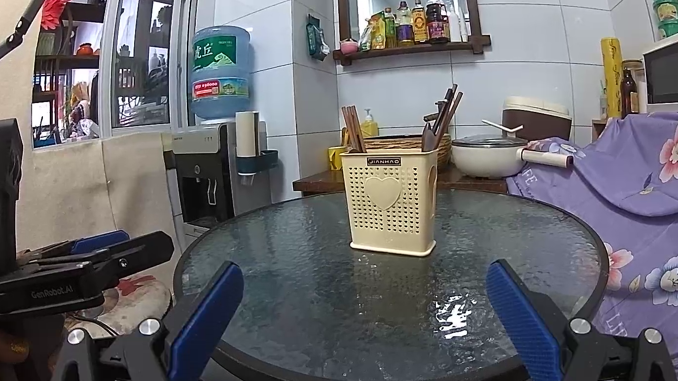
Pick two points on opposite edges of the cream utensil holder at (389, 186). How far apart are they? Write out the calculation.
Actual size ≈ 15.9 cm
Opposite edges: (387, 252), (389, 149)
Size in the image = √((389 - 387)² + (252 - 149)²) = 103 px
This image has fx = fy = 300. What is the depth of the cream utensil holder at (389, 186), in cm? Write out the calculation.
Distance from the camera = focal length × actual size / size in the image = 300 × 15.9 / 103 = 46.3 cm
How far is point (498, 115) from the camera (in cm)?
128.8
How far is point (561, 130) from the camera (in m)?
0.995
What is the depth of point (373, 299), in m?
0.332
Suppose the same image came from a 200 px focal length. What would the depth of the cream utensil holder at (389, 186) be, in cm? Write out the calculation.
Distance from the camera = focal length × actual size / size in the image = 200 × 15.9 / 103 = 30.9 cm
